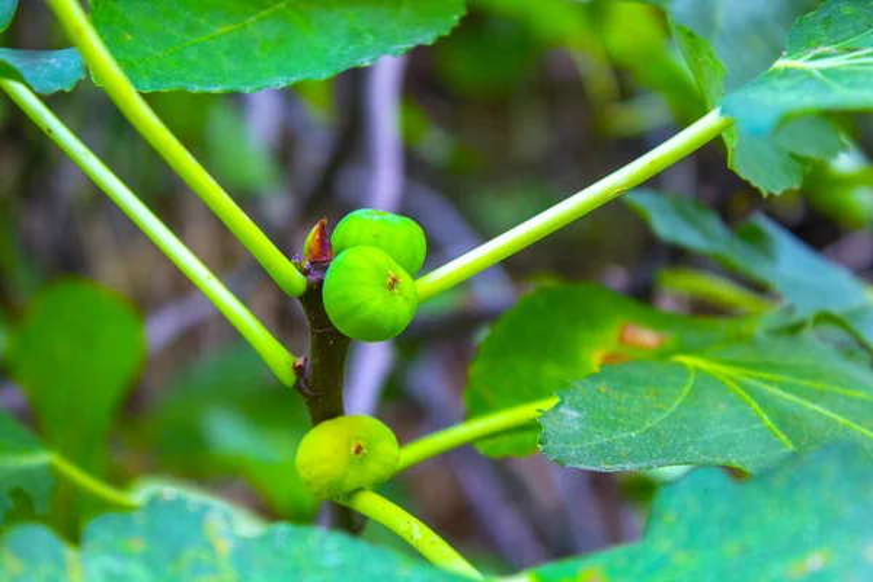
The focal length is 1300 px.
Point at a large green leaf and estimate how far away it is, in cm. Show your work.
Pixel: (572, 349)
Opposite edges: (467, 384), (750, 323)
Apparent span = √((750 - 467)² + (384 - 323)²) = 289 px
Actual span ≈ 7.2 cm
Depth = focal length × actual span / apparent span = 1300 × 7.2 / 289 = 32.4 cm
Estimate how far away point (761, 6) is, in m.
0.378
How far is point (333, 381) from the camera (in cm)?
24.0
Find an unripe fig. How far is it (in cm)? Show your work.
Pixel: (347, 456)
Opposite edges: (297, 469), (396, 443)
Apparent span = √((396 - 297)² + (469 - 443)²) = 102 px
Actual span ≈ 1.9 cm
Depth = focal length × actual span / apparent span = 1300 × 1.9 / 102 = 24.2 cm
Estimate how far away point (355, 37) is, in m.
0.268
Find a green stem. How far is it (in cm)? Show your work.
Pixel: (573, 205)
Opposite edges: (419, 293), (731, 121)
Apparent span = √((731 - 419)² + (293 - 121)²) = 356 px
Actual span ≈ 6.2 cm
Depth = focal length × actual span / apparent span = 1300 × 6.2 / 356 = 22.6 cm
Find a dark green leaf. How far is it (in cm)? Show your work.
Pixel: (712, 408)
Opposite edges: (543, 428), (872, 387)
Apparent span = √((872 - 543)² + (428 - 387)²) = 332 px
Actual span ≈ 6.2 cm
Depth = focal length × actual span / apparent span = 1300 × 6.2 / 332 = 24.3 cm
